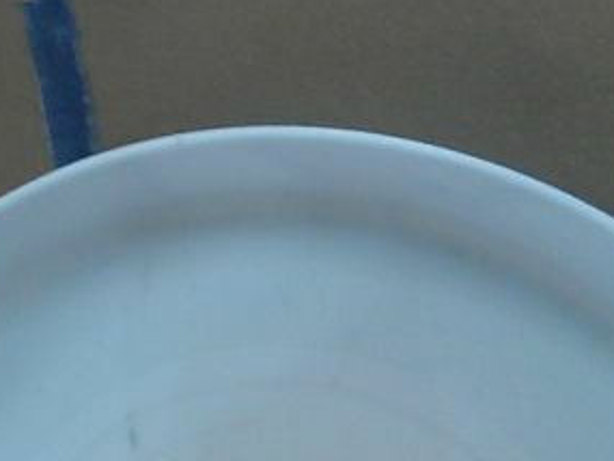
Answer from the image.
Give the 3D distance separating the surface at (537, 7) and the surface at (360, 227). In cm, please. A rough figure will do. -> 5 cm
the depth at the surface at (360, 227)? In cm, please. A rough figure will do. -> 17 cm
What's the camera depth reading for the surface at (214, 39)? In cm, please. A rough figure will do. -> 18 cm
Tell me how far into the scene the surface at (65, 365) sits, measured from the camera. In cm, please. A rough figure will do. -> 17 cm
